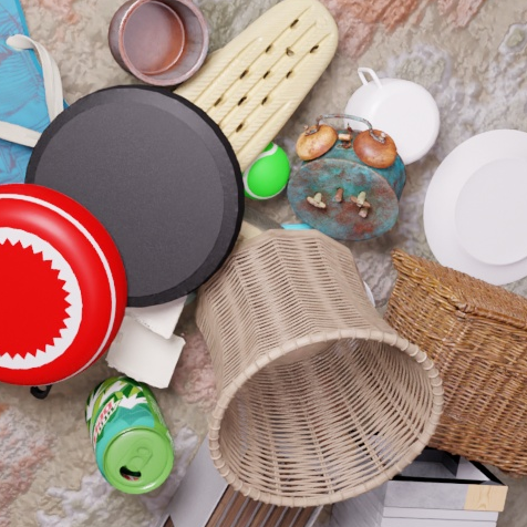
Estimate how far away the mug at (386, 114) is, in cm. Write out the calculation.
Endpoints: (357, 71), (436, 139)
True span ≈ 11.6 cm
Apparent span = √((436 - 357)² + (139 - 71)²) = 104 px
Focal length ≈ 1020 px
Depth = focal length × true span / apparent span = 1020 × 11.6 / 104 = 113.8 cm
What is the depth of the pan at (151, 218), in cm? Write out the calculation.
Endpoints: (145, 85), (147, 384)
True span ≈ 30.3 cm
Apparent span = √((147 - 145)² + (384 - 85)²) = 299 px
Depth = focal length × true span / apparent span = 1020 × 30.3 / 299 = 103.4 cm
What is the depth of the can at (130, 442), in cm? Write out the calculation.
Endpoints: (116, 376), (144, 494)
True span ≈ 13.0 cm
Apparent span = √((144 - 116)² + (494 - 376)²) = 121 px
Depth = focal length × true span / apparent span = 1020 × 13.0 / 121 = 109.6 cm
